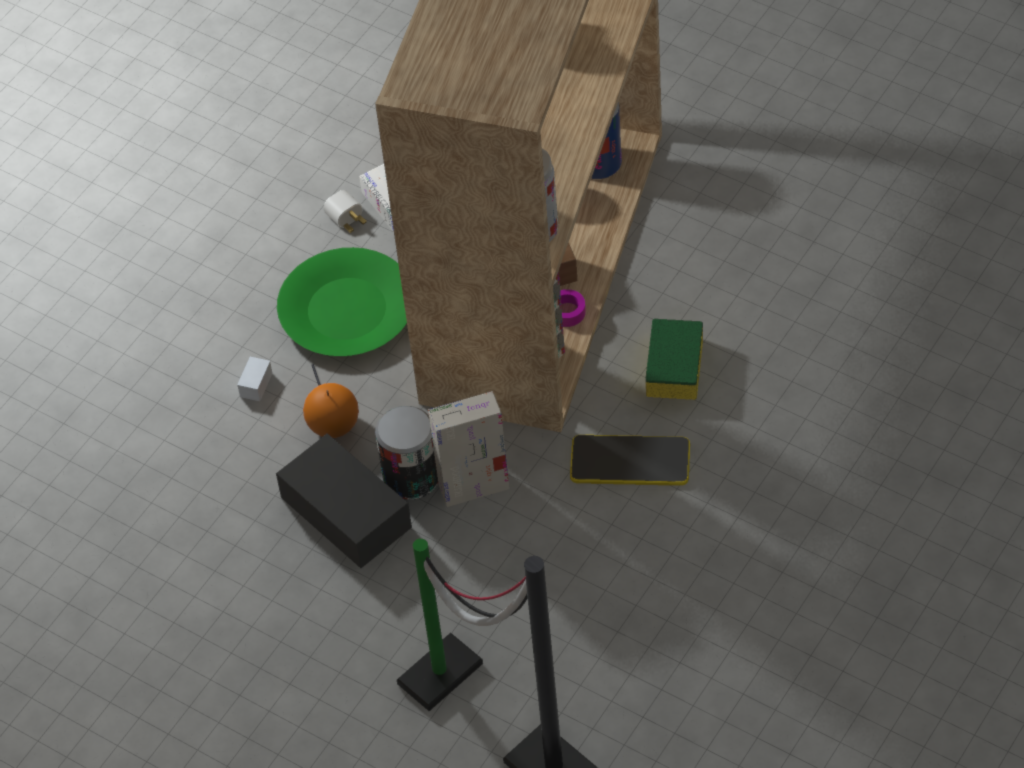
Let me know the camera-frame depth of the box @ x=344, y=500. In camera coordinates, the box @ x=344, y=500 has a depth of 3.67 meters.
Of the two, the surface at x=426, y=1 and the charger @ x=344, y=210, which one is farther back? Looking at the surface at x=426, y=1 and the charger @ x=344, y=210, the one further back is the charger @ x=344, y=210.
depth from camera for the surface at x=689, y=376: The camera depth at the surface at x=689, y=376 is 3.77 meters.
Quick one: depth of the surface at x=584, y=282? The image puts the surface at x=584, y=282 at a depth of 3.91 meters.
